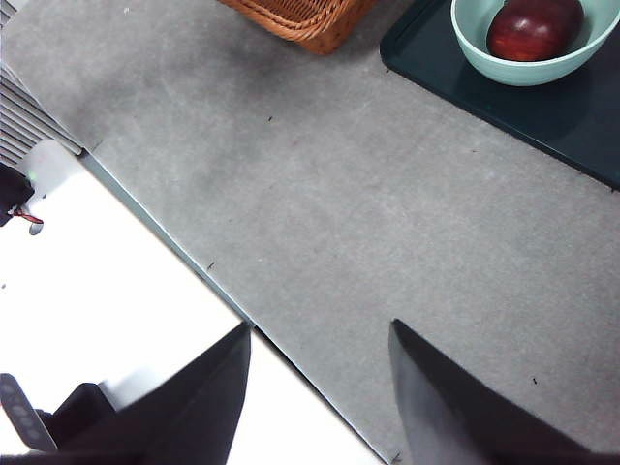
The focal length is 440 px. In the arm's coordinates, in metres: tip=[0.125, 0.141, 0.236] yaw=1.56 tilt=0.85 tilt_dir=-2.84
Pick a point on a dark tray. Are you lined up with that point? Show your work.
Dark tray: at (567, 116)
Going straight down, the gripper lands at: (418, 394)
Offset right in the image ≈ 0.134 m
Offset up in the image ≈ 0.202 m
Image right, in the arm's axes = (cos(yaw), sin(yaw)) = (cos(1.56), sin(1.56)) = (0.011, 1.000)
Image up, in the arm's axes = (-sin(yaw), cos(yaw)) = (-1.000, 0.011)
Move = offset right × image right + offset up × image up = 0.134 × (0.011, 1.000) + 0.202 × (-1.000, 0.011) = (-0.201, 0.136) m
New position = tip + move = (0.125, 0.141) + (-0.201, 0.136) = (-0.076, 0.277) m
Distance to move = √((-0.201)² + 0.136²) = 0.243 m
Lined up (within 0.02 m)? 0.243 ≥ 0.02, so no
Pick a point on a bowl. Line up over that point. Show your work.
Bowl: at (472, 15)
Going straight down, the gripper lands at: (418, 394)
Offset right in the image ≈ 0.076 m
Offset up in the image ≈ 0.295 m
Image right, in the arm's axes = (cos(yaw), sin(yaw)) = (cos(1.56), sin(1.56)) = (0.011, 1.000)
Image up, in the arm's axes = (-sin(yaw), cos(yaw)) = (-1.000, 0.011)
Move = offset right × image right + offset up × image up = 0.076 × (0.011, 1.000) + 0.295 × (-1.000, 0.011) = (-0.294, 0.079) m
New position = tip + move = (0.125, 0.141) + (-0.294, 0.079) = (-0.169, 0.220) m
Distance to move = √((-0.294)² + 0.079²) = 0.304 m
Lined up before the move (within 0.02 m)? 0.304 ≥ 0.02, so no
